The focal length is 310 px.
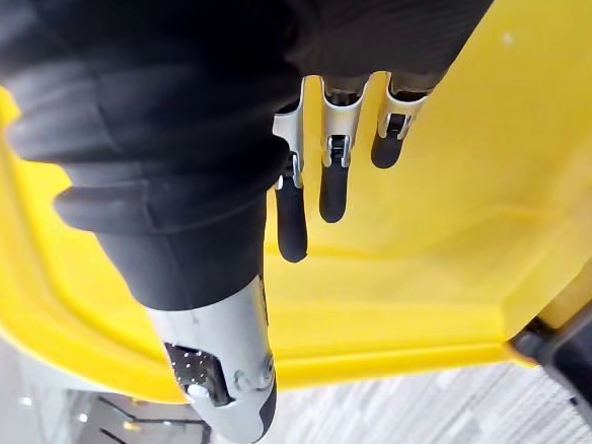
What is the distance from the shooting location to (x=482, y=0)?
0.066m

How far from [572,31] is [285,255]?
8.10 inches

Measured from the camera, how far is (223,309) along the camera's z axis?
0.067 metres

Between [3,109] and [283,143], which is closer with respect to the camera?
[283,143]

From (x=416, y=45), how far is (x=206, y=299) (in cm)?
8.2

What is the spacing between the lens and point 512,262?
238 millimetres

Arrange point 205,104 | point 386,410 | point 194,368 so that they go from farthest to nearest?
point 386,410, point 194,368, point 205,104

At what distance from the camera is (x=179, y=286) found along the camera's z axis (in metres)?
0.061

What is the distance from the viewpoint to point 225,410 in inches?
3.08

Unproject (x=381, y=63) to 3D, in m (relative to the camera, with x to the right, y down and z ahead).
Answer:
(0.024, -0.045, 0.088)

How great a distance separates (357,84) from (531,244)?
8.53 inches

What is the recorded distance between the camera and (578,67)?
0.595 ft

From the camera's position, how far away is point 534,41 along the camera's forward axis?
0.568 feet

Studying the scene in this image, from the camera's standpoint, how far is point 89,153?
0.173 ft

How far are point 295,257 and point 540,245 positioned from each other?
8.36 inches

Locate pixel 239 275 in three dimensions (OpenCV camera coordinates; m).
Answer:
(-0.012, 0.012, 0.066)

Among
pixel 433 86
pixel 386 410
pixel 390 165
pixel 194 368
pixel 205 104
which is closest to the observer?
pixel 205 104

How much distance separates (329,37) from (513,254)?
0.239 meters

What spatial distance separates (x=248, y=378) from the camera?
0.077 m

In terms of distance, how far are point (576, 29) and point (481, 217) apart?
118 mm

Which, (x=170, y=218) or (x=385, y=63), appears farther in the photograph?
(x=385, y=63)

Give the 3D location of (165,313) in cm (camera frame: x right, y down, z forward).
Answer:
(-2.8, 1.9, 6.4)
